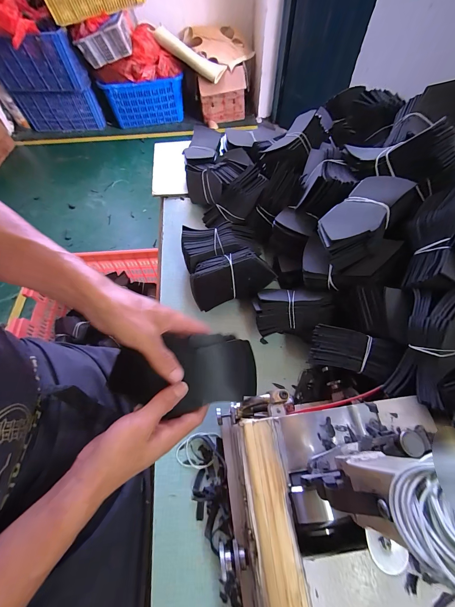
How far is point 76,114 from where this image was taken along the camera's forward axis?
80.98 inches

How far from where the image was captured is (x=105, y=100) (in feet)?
6.55

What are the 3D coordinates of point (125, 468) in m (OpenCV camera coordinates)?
(-0.096, 0.155, 0.247)

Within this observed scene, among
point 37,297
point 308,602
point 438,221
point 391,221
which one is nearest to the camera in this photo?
point 308,602

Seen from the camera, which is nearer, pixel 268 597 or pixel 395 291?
pixel 268 597

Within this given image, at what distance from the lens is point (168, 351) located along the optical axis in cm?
28.6

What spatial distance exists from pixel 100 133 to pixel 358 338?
8.625 ft

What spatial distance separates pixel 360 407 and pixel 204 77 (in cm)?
230.4

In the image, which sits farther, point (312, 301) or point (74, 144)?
point (74, 144)

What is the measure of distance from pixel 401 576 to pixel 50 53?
2.72 m

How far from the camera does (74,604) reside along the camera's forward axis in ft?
1.01

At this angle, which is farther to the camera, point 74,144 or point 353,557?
point 74,144

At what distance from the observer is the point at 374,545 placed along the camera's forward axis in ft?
0.80

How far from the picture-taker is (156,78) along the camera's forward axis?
6.041 ft

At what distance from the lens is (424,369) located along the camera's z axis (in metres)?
0.30

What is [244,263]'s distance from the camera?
0.45 metres

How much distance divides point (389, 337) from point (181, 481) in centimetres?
35.6

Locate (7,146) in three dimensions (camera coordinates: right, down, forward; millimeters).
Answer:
(-1710, -1224, 2056)

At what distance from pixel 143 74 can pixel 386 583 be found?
2.51 m

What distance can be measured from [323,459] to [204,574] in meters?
0.24

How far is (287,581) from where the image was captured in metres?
0.23

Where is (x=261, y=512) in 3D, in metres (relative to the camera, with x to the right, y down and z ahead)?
(0.033, 0.206, 0.261)

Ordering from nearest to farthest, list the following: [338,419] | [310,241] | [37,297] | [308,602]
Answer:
[308,602] < [338,419] < [310,241] < [37,297]
